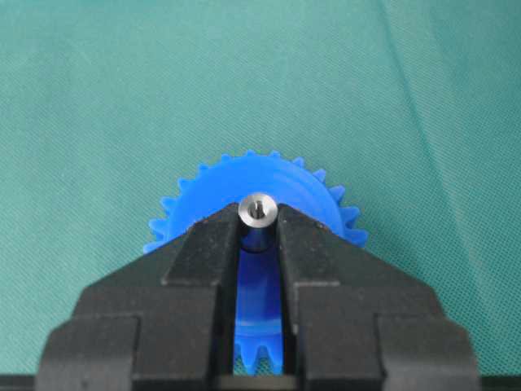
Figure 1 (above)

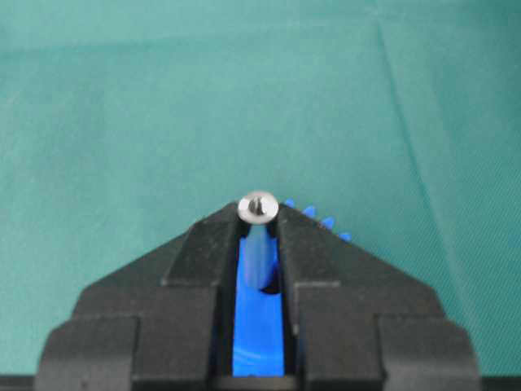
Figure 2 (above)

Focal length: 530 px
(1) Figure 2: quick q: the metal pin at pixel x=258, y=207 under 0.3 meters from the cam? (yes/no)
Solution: yes
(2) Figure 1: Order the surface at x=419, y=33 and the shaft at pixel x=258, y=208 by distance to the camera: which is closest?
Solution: the shaft at pixel x=258, y=208
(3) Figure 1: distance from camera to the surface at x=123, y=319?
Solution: 0.083 meters
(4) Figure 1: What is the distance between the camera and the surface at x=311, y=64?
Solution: 0.253 meters
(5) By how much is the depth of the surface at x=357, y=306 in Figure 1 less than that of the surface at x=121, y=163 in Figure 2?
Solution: 0.178 meters
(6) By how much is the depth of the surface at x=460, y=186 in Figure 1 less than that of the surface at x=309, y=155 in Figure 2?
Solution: 0.044 meters
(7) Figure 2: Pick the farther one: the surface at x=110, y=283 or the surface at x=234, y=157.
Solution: the surface at x=234, y=157
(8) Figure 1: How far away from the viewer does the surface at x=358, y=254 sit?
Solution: 0.111 meters
